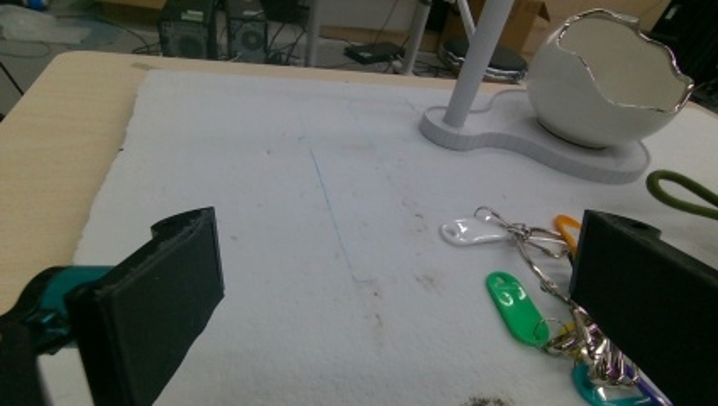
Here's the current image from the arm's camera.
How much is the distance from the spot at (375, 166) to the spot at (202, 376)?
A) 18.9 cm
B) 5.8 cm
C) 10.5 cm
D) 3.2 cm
A
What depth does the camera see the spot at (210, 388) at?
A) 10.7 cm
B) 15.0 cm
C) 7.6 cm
B
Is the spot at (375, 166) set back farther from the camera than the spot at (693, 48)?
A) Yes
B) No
B
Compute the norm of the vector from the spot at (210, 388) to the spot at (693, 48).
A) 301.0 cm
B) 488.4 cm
A
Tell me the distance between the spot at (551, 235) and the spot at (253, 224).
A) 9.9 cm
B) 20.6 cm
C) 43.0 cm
B
